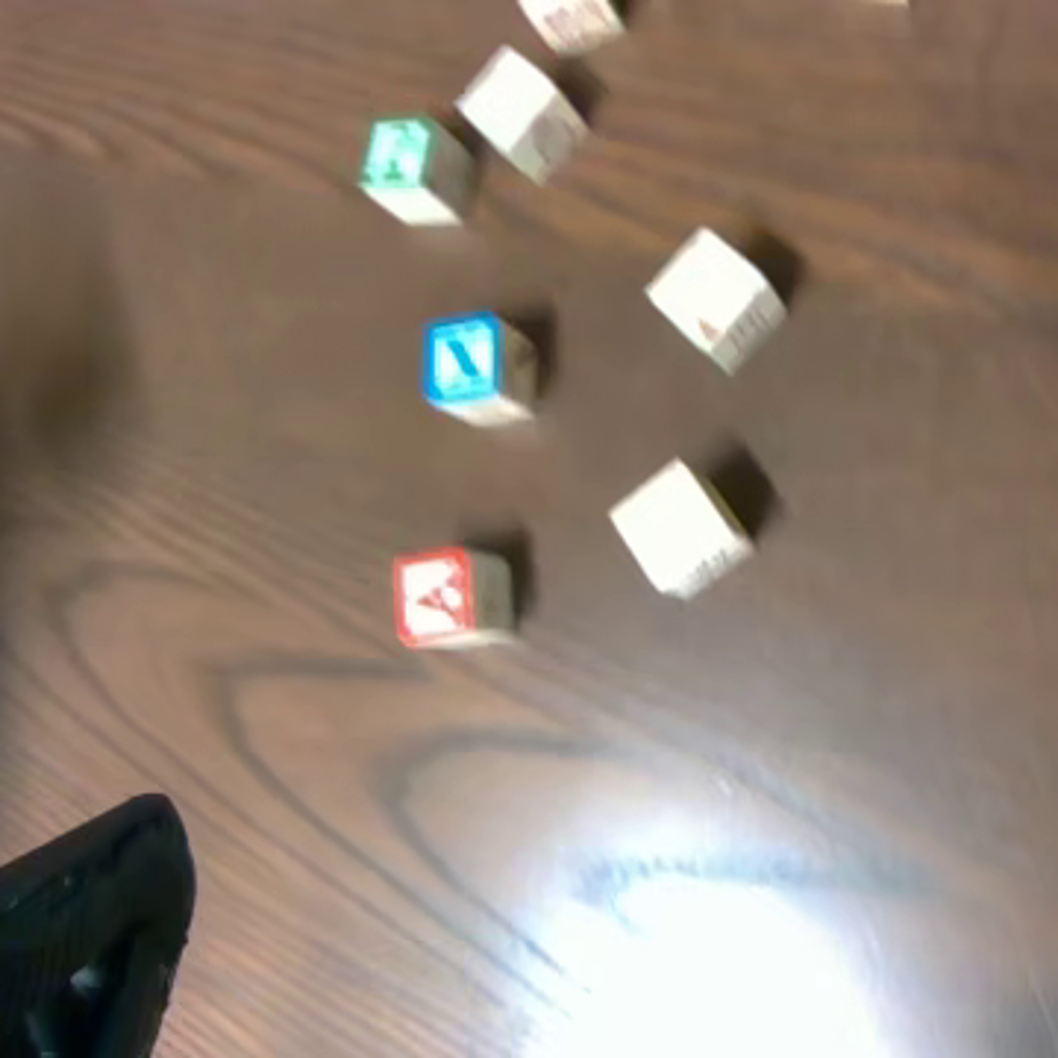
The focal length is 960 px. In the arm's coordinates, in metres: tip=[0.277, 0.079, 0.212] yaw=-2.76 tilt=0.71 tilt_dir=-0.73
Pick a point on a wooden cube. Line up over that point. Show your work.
Wooden cube: at (530, 127)
Spot straight below the gripper: (900, 766)
Error right in the image ≈ -0.120 m
Error up in the image ≈ 0.231 m
Image right, in the arm's axes = (cos(yaw), sin(yaw)) = (cos(-2.76), sin(-2.76)) = (-0.928, -0.372)
Image up, in the arm's axes = (-sin(yaw), cos(yaw)) = (0.372, -0.928)
Move = error right × image right + error up × image up = -0.120 × (-0.928, -0.372) + 0.231 × (0.372, -0.928) = (0.197, -0.170) m
Target = tip + move = (0.277, 0.079) + (0.197, -0.170) = (0.474, -0.091) m
Distance to move = √(0.197² + (-0.170)²) = 0.260 m
Lined up before the move (within 0.02 m)? 0.260 ≥ 0.02, so no
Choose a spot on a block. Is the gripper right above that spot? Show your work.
Block: at (683, 530)
Spot straight below the gripper: (900, 766)
Error right in the image ≈ -0.061 m
Error up in the image ≈ 0.074 m
Image right, in the arm's axes = (cos(yaw), sin(yaw)) = (cos(-2.76), sin(-2.76)) = (-0.928, -0.372)
Image up, in the arm's axes = (-sin(yaw), cos(yaw)) = (0.372, -0.928)
Move = error right × image right + error up × image up = -0.061 × (-0.928, -0.372) + 0.074 × (0.372, -0.928) = (0.084, -0.046) m
Target = tip + move = (0.277, 0.079) + (0.084, -0.046) = (0.361, 0.033) m
Distance to move = √(0.084² + (-0.046)²) = 0.096 m
Lined up (within 0.02 m)? 0.096 ≥ 0.02, so no
